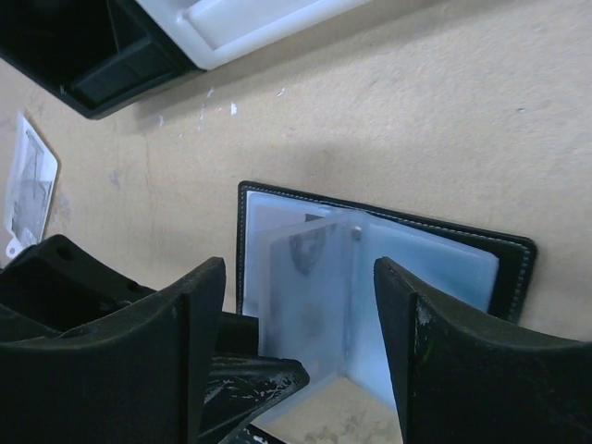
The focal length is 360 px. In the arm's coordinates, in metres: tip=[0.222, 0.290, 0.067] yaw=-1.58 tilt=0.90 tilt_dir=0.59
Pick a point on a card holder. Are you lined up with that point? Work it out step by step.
Card holder: at (309, 249)
Where the gripper would land if lowered vertically: (347, 245)
Error right in the image: about -0.009 m
Error up in the image: about 0.001 m
Image right, in the arm's axes = (cos(yaw), sin(yaw)) = (cos(-1.58), sin(-1.58)) = (-0.009, -1.000)
Image up, in the arm's axes = (-sin(yaw), cos(yaw)) = (1.000, -0.009)
Move = error right * image right + error up * image up = -0.009 * (-0.009, -1.000) + 0.001 * (1.000, -0.009) = (0.001, 0.009) m
Target = tip + move = (0.222, 0.290) + (0.001, 0.009) = (0.223, 0.299) m
Distance to move = sqrt(0.001^2 + 0.009^2) = 0.009 m
Lined up (within 0.02 m)? 0.009 < 0.02, so yes
